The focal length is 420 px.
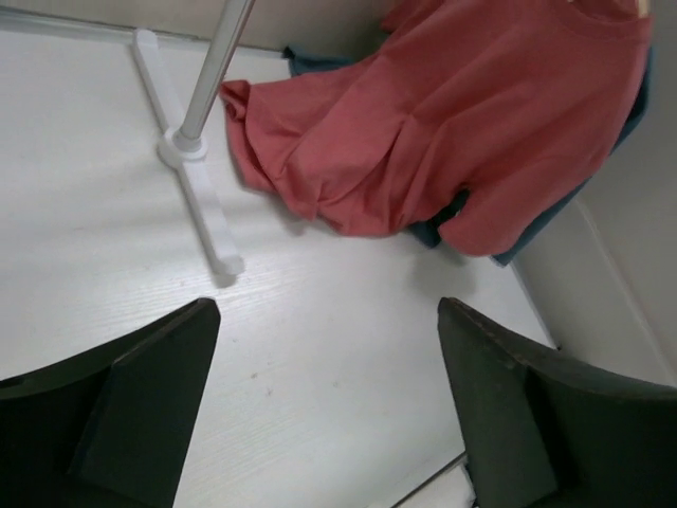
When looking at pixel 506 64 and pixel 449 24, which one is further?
pixel 449 24

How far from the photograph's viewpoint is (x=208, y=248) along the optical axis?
50.7cm

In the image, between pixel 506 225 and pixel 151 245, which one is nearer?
pixel 151 245

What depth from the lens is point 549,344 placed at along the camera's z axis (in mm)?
788

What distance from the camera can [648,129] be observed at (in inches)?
25.84

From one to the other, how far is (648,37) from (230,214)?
544 millimetres

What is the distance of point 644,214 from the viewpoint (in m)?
0.686

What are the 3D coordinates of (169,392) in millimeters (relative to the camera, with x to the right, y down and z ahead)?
(-46, 35, 109)

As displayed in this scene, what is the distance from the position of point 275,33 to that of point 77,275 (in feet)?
1.739

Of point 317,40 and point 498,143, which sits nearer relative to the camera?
point 498,143

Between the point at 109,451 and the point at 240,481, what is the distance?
408mm

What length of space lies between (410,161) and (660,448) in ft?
2.062

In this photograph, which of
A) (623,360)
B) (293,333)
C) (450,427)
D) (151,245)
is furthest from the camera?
(623,360)

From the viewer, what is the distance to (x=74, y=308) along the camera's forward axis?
42.1 centimetres

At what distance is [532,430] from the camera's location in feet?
0.254

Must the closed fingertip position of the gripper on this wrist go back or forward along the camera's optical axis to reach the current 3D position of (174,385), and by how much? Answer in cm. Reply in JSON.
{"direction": "back", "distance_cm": 3.7}

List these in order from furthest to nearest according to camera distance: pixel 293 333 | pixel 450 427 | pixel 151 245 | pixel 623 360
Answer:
pixel 623 360 > pixel 450 427 > pixel 293 333 > pixel 151 245

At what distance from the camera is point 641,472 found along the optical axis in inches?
2.13

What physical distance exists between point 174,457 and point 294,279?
1.482ft

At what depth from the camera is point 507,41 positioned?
1.848 feet

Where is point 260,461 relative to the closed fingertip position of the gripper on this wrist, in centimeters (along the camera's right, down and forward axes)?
(-8.3, 20.5, 30.2)

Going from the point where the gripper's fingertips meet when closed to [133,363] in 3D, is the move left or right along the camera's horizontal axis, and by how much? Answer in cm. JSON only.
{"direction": "left", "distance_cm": 4.0}

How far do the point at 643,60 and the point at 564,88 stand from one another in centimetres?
8.8

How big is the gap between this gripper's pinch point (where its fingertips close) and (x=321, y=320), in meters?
0.416

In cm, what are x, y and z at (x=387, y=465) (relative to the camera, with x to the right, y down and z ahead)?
(5.9, 26.1, 52.4)

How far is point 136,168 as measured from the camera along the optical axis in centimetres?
51.1

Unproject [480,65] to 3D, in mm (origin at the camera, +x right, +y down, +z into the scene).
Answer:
(195, -273, 577)
